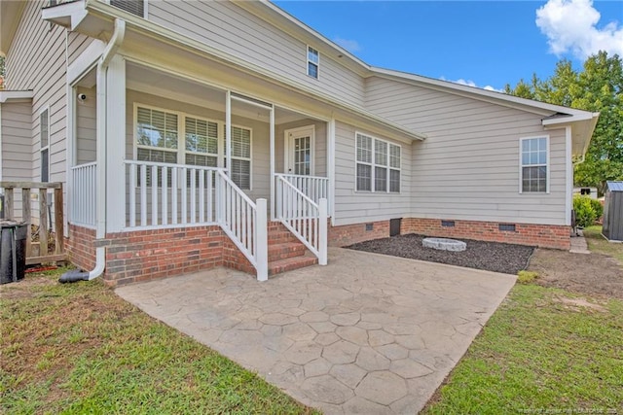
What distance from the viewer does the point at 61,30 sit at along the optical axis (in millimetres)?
5895

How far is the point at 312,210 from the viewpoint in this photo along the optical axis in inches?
263

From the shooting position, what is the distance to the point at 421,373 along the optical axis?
2248 mm

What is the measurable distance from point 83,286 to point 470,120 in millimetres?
10236

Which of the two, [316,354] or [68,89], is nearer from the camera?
[316,354]

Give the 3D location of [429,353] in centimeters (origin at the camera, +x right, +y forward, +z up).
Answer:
(97, 255, -119)

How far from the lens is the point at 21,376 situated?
6.93ft

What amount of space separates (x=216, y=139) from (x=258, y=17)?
378 centimetres

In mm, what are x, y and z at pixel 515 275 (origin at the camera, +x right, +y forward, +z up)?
(3406, 5203, -1138)

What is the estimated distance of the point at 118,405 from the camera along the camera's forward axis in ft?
6.02

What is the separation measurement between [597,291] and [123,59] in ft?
24.1

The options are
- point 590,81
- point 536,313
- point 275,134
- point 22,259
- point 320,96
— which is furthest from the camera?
point 590,81

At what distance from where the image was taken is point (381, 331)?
9.64 feet

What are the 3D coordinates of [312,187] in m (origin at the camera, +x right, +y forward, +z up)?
(0.03, 7.36, 0.48)

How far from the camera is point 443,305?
369 centimetres

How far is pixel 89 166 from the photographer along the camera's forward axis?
14.9 feet

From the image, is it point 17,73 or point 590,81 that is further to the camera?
point 590,81

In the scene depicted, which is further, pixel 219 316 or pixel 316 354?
pixel 219 316

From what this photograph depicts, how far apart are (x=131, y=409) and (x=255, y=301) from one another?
193cm

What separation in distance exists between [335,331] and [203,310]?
1.48 metres

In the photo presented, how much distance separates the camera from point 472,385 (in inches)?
82.9

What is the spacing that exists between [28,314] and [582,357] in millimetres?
5067

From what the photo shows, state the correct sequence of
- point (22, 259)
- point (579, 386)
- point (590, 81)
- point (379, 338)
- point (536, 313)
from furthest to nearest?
point (590, 81), point (22, 259), point (536, 313), point (379, 338), point (579, 386)
